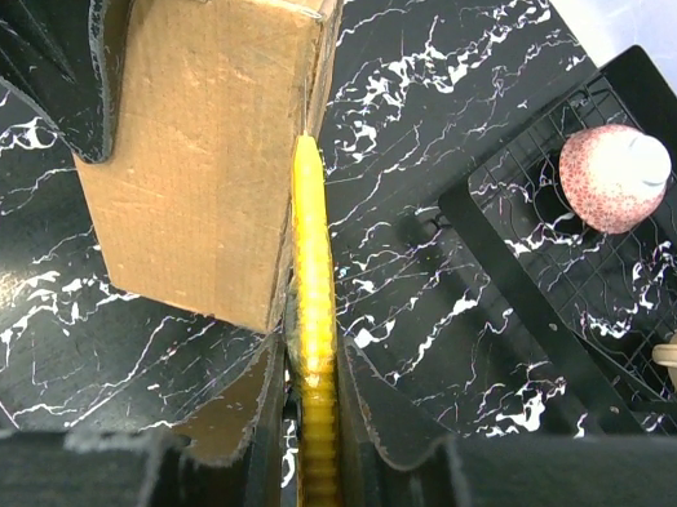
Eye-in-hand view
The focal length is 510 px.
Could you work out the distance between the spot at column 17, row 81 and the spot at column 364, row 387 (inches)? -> Around 6 in
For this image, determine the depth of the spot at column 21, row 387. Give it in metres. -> Around 0.35 m
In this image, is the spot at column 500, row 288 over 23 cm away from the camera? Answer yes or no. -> Yes
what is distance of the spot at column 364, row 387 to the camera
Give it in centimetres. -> Around 10 cm
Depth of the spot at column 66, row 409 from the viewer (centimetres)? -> Around 36 cm
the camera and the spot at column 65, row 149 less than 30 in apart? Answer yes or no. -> Yes
